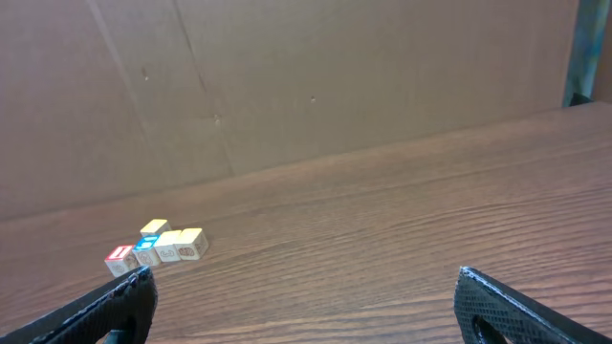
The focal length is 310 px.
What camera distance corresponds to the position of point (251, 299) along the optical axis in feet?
1.103

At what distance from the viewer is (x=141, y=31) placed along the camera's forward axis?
528 millimetres

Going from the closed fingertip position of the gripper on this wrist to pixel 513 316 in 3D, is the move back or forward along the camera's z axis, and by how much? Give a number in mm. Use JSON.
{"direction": "back", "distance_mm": 25}

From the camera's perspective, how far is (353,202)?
46.2 centimetres

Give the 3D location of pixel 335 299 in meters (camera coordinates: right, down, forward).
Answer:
(0.032, 0.130, 0.312)

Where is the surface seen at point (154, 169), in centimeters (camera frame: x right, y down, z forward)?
(-31.3, -0.2, 65.1)

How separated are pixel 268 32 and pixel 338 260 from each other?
0.394 metres

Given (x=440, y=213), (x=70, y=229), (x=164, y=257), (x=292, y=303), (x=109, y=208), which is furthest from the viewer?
(x=109, y=208)

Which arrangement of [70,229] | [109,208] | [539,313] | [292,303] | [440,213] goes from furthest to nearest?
[109,208], [70,229], [440,213], [292,303], [539,313]

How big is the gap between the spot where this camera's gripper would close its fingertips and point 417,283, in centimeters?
25.2

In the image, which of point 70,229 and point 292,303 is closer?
point 292,303

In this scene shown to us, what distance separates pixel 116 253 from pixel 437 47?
1.981 feet

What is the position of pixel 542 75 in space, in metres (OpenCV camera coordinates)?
(0.441, -0.177, 0.566)

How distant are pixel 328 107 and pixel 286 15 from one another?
0.175 m

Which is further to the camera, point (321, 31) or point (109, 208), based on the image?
point (109, 208)

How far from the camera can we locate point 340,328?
282mm

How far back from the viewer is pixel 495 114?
1.962ft

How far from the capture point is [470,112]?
1.957 ft

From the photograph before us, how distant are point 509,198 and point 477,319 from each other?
0.374 m

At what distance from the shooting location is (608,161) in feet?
1.351

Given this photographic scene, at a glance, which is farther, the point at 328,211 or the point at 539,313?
the point at 328,211

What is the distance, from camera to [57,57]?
0.550m

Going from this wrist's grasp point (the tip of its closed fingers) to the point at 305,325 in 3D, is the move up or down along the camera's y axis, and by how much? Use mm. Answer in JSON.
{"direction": "down", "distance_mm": 111}

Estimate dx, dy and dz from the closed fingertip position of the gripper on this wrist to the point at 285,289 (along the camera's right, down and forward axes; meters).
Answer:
(-0.019, 0.095, 0.245)

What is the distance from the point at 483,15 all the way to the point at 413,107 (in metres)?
0.185

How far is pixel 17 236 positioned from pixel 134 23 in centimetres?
48.9

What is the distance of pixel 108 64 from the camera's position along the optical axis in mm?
554
